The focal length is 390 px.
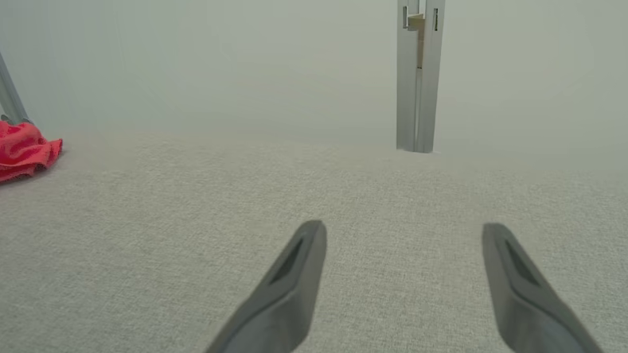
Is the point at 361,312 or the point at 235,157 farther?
the point at 235,157

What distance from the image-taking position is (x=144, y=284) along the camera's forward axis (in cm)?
28.8

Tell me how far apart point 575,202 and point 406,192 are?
0.160 m

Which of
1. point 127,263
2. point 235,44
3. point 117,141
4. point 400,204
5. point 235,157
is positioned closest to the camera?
point 127,263

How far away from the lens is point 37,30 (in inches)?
39.30

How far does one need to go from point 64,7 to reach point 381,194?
2.960ft

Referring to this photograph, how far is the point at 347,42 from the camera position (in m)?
0.738

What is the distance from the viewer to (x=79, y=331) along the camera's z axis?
0.856ft

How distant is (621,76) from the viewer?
1.902ft

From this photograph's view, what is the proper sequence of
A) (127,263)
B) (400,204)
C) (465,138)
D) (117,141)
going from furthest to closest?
(465,138), (117,141), (400,204), (127,263)

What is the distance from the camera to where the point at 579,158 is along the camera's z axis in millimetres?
655

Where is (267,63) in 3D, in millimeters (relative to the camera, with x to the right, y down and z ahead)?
(-88, -222, 818)

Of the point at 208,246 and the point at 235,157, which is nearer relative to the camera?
the point at 208,246

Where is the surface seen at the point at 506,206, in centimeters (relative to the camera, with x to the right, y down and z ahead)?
(17.3, 2.6, 33.0)

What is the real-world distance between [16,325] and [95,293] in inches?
1.82

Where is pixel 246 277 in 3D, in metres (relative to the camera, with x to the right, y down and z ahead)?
(-0.046, 0.070, 0.280)

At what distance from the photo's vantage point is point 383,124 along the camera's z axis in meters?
0.780

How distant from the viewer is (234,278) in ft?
0.921

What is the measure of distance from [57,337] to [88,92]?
89.8cm

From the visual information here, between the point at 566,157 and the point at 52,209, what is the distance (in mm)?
754

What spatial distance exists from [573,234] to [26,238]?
445 millimetres

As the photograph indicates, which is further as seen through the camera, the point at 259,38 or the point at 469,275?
the point at 259,38

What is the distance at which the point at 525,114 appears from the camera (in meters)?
0.666
